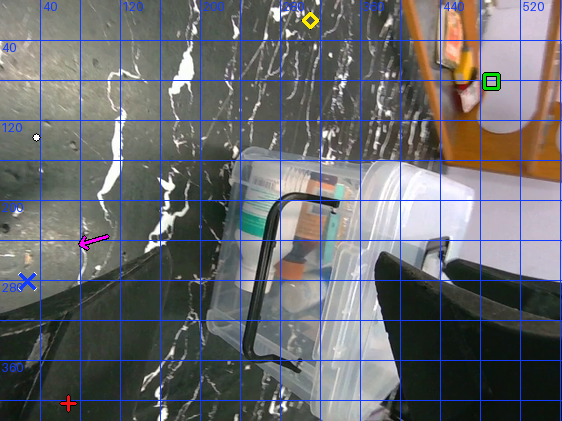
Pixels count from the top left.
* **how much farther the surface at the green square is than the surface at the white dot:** 534 mm.
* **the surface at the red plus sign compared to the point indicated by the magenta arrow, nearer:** The surface at the red plus sign.
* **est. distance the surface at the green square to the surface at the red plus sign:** 847 mm.
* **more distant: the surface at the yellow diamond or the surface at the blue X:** The surface at the yellow diamond.
